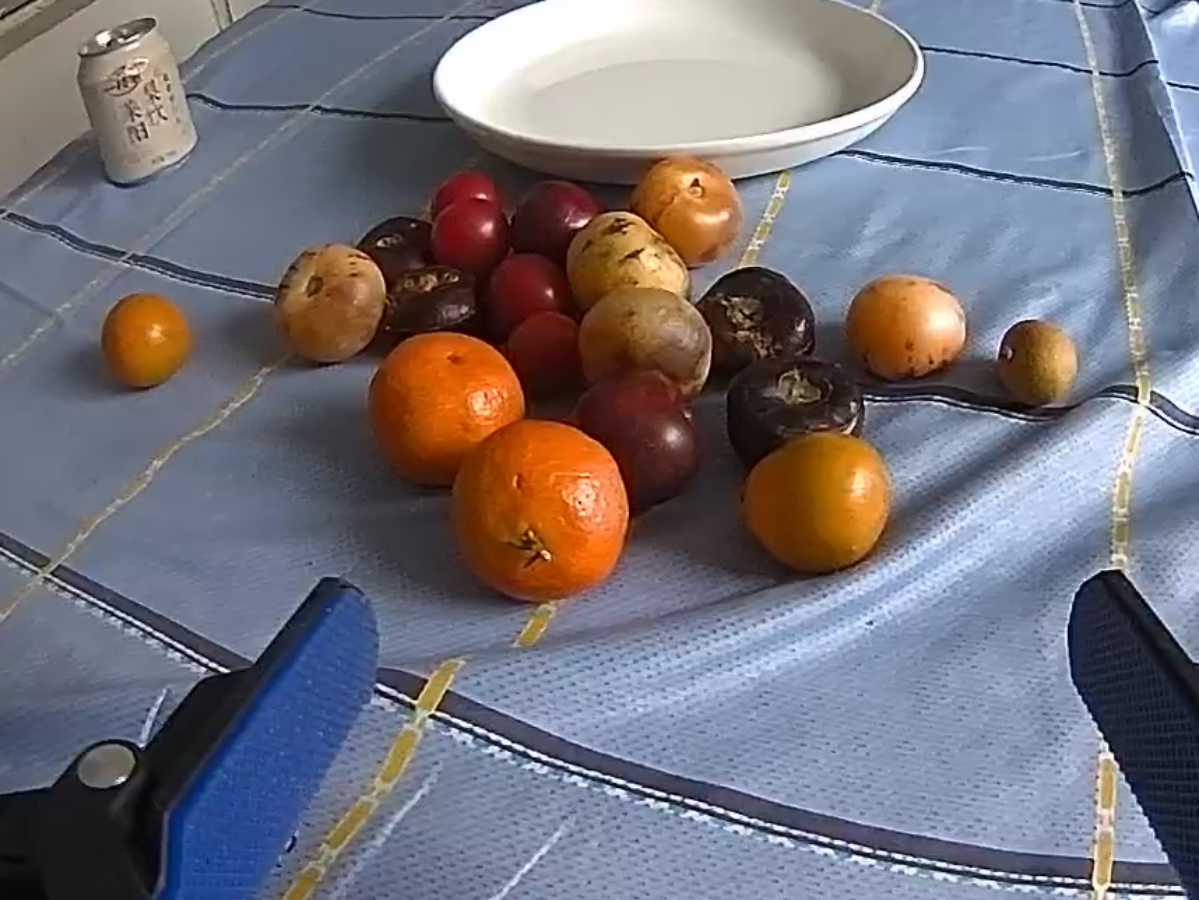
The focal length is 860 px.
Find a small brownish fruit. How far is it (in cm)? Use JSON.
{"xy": [1040, 361], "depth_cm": 27.0}
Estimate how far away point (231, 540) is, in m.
0.226
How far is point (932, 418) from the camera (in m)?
0.277
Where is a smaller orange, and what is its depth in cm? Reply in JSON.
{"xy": [816, 499], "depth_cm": 21.7}
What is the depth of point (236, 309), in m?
0.332
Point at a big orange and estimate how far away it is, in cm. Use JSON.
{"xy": [538, 505], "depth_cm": 20.0}
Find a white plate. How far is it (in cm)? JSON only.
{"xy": [499, 87], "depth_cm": 46.5}
